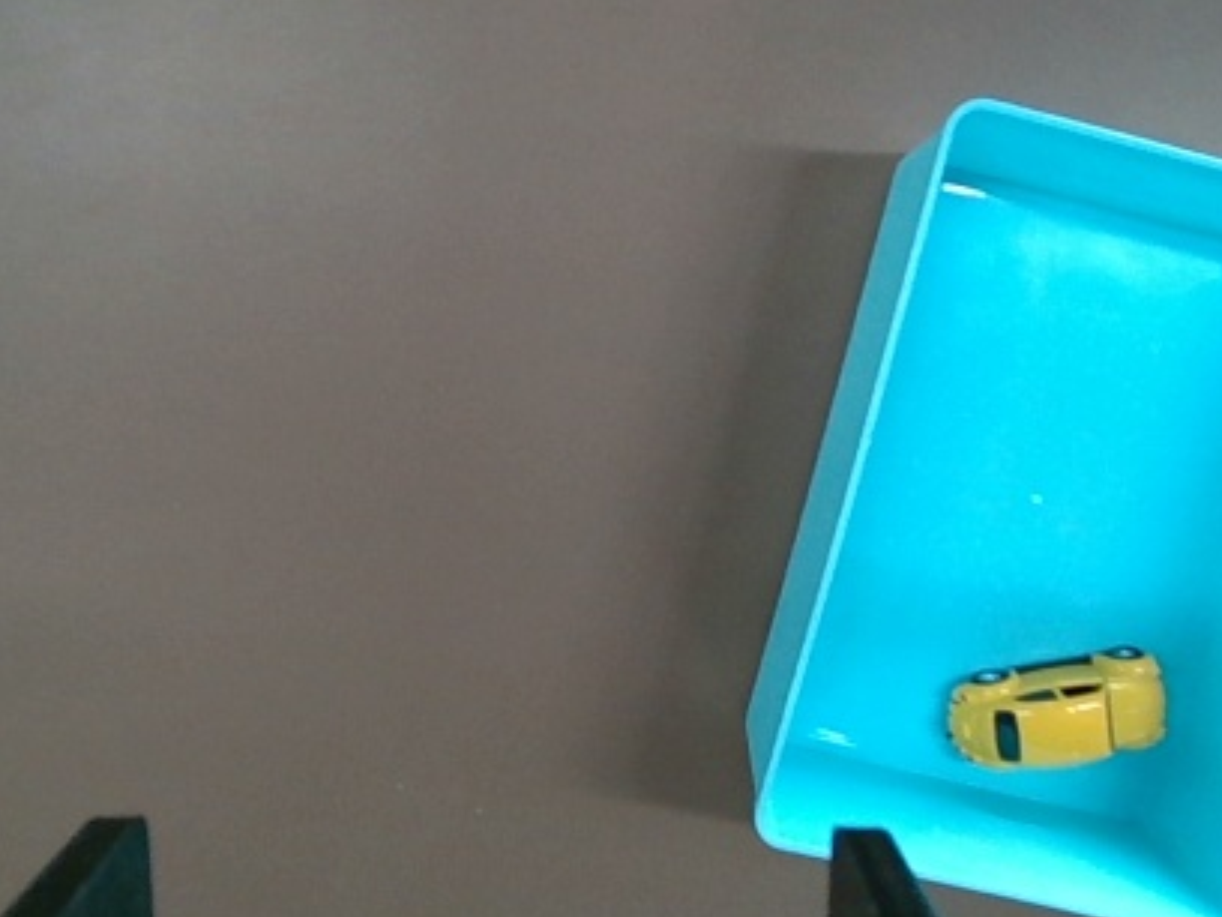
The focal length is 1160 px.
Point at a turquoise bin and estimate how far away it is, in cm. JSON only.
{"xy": [1157, 388], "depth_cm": 57.0}
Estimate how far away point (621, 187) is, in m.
0.554
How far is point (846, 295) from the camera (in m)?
0.562
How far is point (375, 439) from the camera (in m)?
0.569
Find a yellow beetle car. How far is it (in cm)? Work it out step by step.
Position in the image: (1085, 708)
Endpoints: (949, 732), (1164, 693)
Apparent size = sqrt((1164 - 949)^2 + (732 - 693)^2) = 219 px
True size: about 10.5 cm
Depth = focal length * true size / apparent size = 1160 * 10.5 / 219 = 55.6 cm
